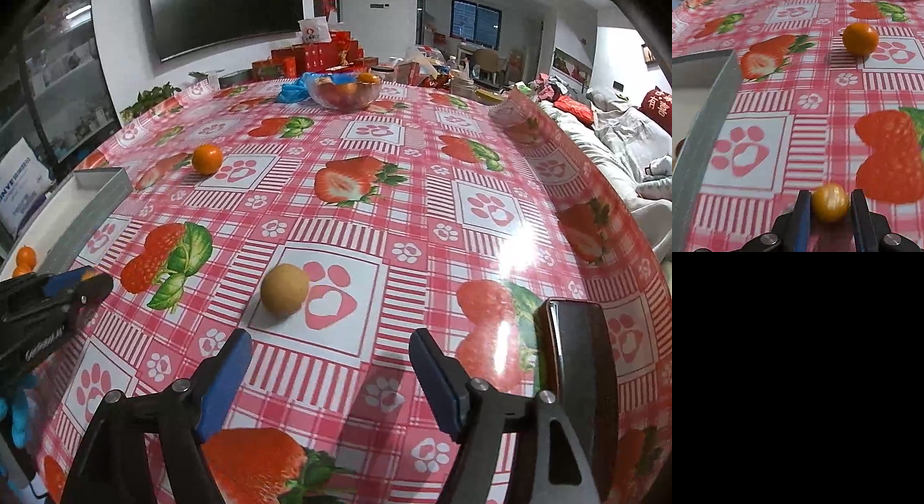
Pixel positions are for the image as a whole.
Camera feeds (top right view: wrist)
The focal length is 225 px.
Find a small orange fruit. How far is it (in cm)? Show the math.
Position in the image: (830, 202)
Edge pixels: (821, 186), (839, 220)
Size in the image = sqrt((839 - 821)^2 + (220 - 186)^2) = 38 px
Actual size: about 2.0 cm
Distance = focal length * actual size / size in the image = 225 * 2.0 / 38 = 11.8 cm
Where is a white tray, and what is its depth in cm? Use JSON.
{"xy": [695, 159], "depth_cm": 12.8}
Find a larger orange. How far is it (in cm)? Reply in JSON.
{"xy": [860, 39], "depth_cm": 19.6}
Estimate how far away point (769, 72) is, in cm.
21.0
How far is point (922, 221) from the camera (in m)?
0.119
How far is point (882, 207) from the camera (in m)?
0.126
